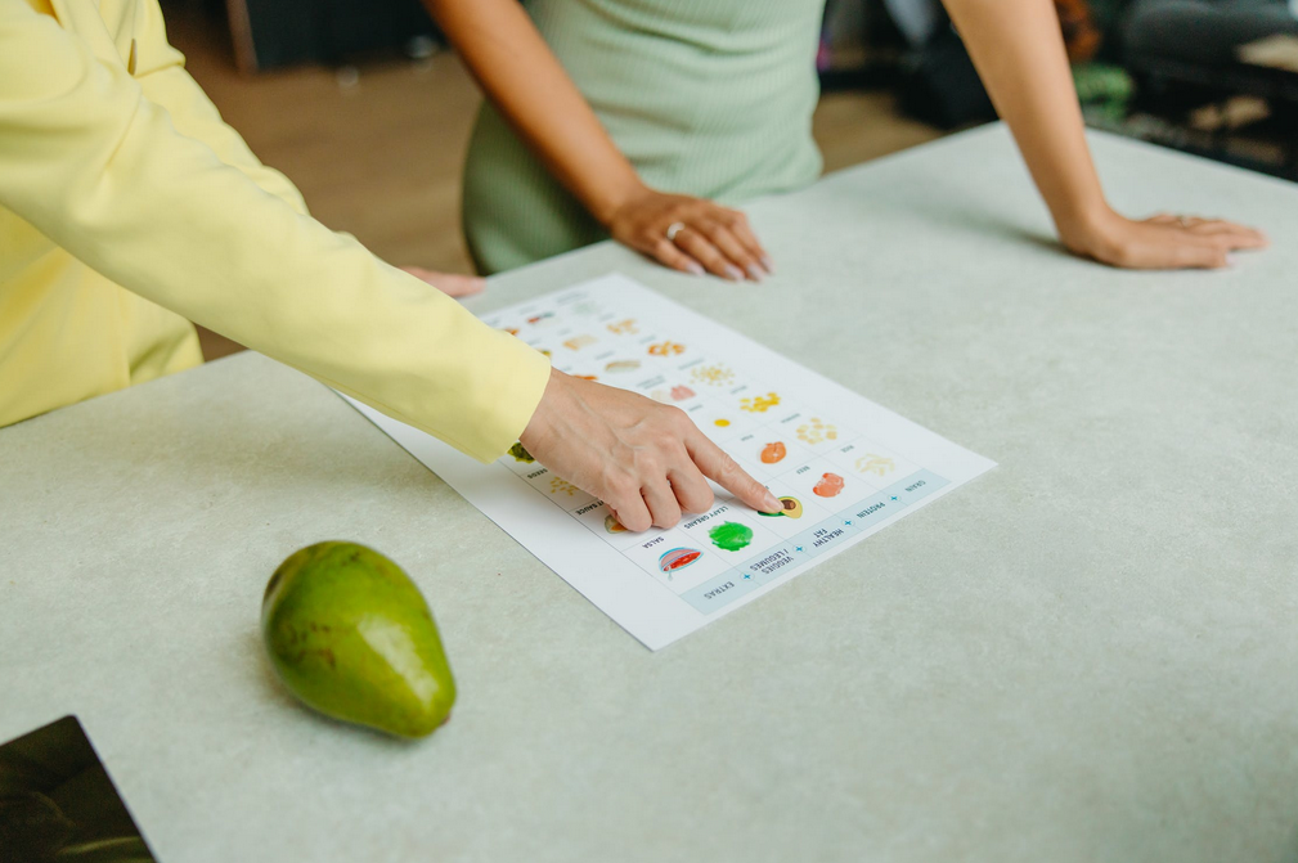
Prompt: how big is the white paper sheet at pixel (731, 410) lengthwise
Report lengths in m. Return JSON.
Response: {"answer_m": 0.38}

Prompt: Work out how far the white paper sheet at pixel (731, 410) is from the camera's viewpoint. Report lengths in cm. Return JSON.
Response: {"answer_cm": 99}

